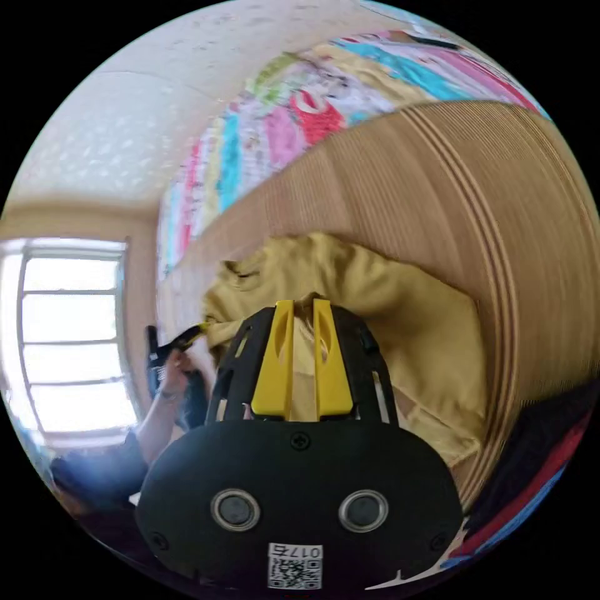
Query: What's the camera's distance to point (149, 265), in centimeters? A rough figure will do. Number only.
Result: 129
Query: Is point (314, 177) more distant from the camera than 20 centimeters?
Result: Yes.
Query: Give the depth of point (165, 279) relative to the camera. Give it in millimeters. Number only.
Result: 886
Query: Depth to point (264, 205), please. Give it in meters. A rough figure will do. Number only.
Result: 0.36
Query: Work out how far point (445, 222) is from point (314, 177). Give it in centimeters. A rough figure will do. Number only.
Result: 25
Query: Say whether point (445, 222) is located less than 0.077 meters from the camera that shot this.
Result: No.
